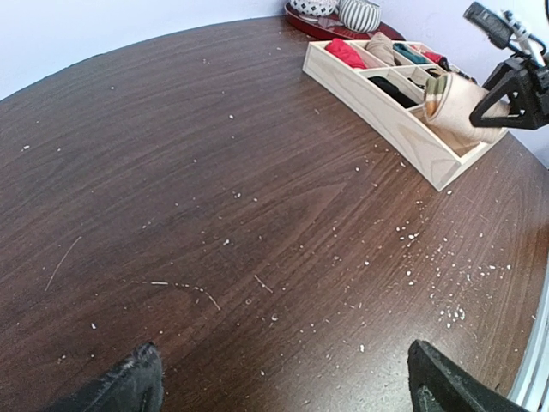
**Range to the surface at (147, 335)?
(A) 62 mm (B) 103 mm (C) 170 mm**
(C) 170 mm

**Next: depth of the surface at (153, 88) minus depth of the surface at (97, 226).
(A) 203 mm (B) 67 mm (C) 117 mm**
(C) 117 mm

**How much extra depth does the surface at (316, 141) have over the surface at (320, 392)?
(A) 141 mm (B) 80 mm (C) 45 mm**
(A) 141 mm

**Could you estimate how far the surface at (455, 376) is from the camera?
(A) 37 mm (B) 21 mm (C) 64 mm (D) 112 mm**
(C) 64 mm

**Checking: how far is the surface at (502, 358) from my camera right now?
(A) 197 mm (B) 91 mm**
(A) 197 mm

